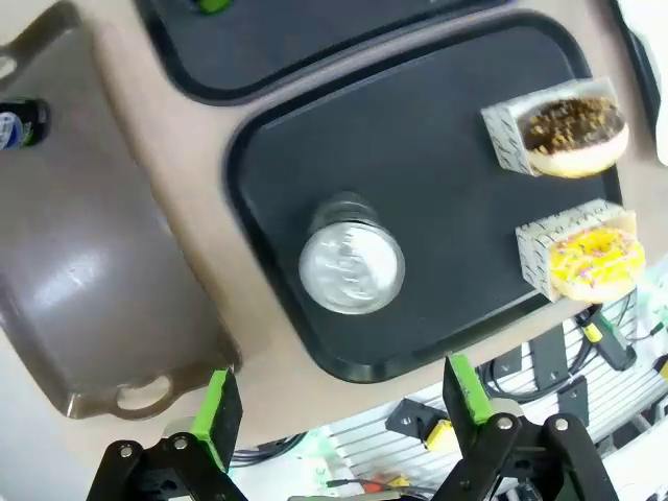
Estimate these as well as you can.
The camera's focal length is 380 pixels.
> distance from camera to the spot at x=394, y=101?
0.279 metres.
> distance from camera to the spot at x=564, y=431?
0.083 metres.
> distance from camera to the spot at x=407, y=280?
0.328 metres.
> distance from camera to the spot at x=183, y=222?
0.307 metres.
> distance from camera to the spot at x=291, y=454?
0.567 metres.
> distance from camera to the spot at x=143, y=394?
0.359 metres.
